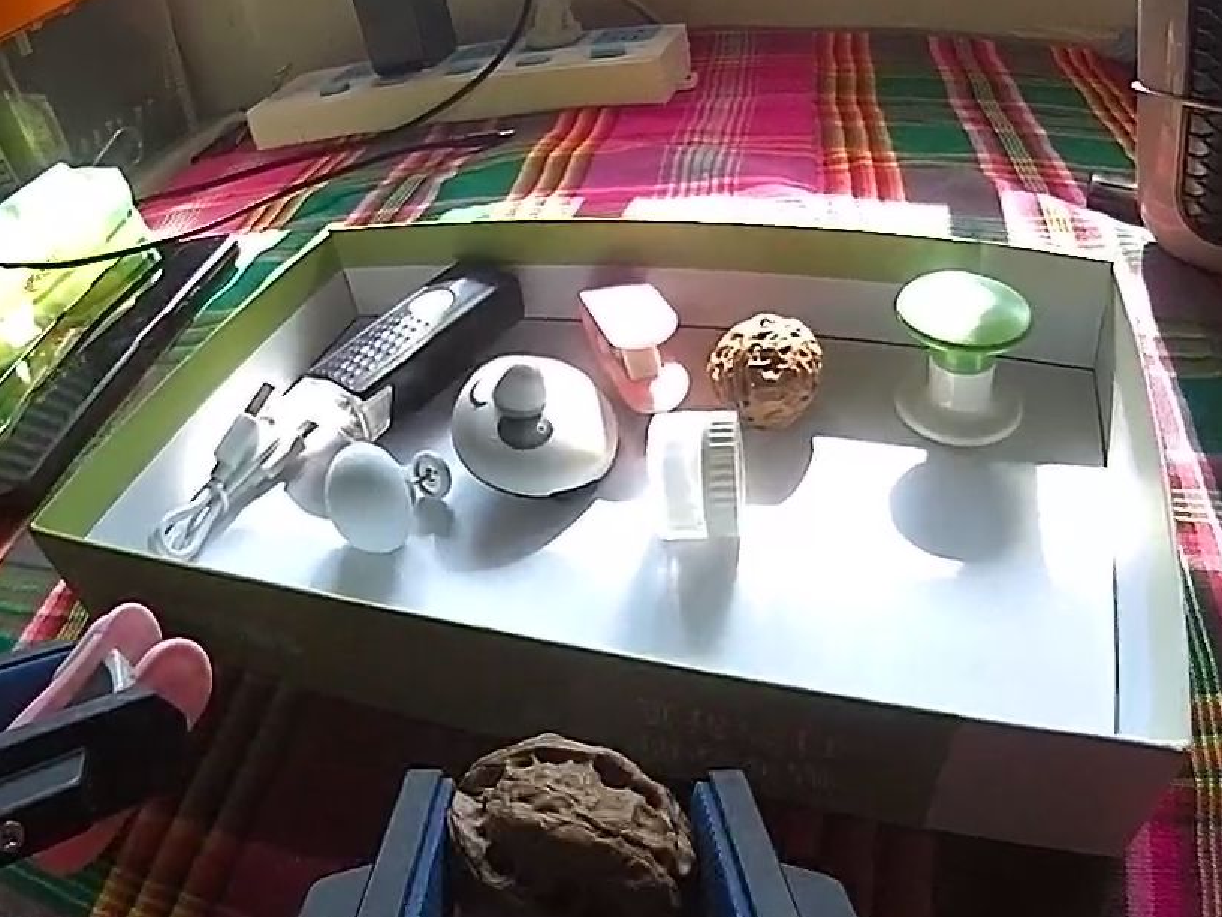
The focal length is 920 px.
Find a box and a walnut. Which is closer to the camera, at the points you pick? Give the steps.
Box: at (949, 639), depth ≈ 17.3 cm
Walnut: at (766, 362), depth ≈ 21.0 cm
Comparison: 17.3 < 21.0
Closer to the camera: box
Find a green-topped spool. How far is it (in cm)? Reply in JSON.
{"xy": [965, 316], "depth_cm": 19.5}
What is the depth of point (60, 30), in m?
0.45
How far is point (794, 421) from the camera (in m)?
0.22
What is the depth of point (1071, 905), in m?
0.13
